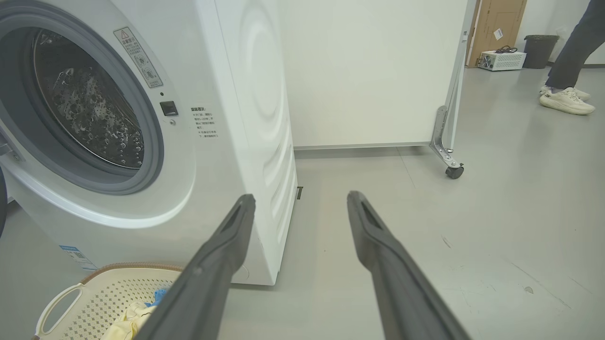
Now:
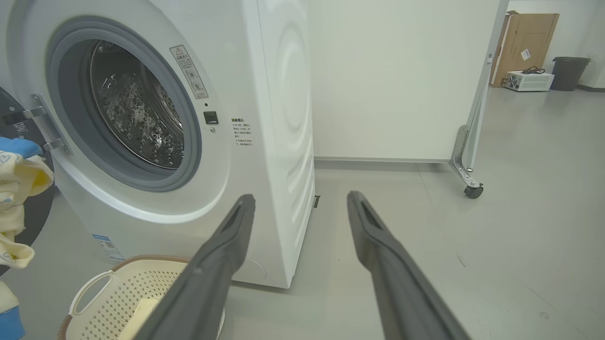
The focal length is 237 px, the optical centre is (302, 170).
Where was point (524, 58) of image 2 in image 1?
[497, 38]
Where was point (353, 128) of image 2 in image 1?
[332, 115]
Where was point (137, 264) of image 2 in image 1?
[109, 274]
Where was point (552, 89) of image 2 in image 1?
[524, 67]
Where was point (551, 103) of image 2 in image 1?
[524, 81]
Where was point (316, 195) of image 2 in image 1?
[299, 186]
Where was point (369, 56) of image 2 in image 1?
[344, 39]
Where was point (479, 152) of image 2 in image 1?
[458, 132]
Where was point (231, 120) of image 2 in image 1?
[191, 109]
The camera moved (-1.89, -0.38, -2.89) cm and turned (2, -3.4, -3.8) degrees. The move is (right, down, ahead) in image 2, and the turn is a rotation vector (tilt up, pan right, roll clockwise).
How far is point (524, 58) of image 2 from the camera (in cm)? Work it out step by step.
Match in image 1: (497, 38)
Lens distortion: too large to triangulate
Estimated depth ≈ 221.2 cm
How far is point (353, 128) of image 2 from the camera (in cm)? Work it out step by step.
Match in image 1: (332, 115)
Lens distortion: small
With the camera's turn undone = (332, 115) rotated by (-2, 3.4, 3.8) degrees = (349, 126)
Disparity in x = 349 − 353 = -4 px, too small to triangulate
Estimated depth ≈ 100.7 cm
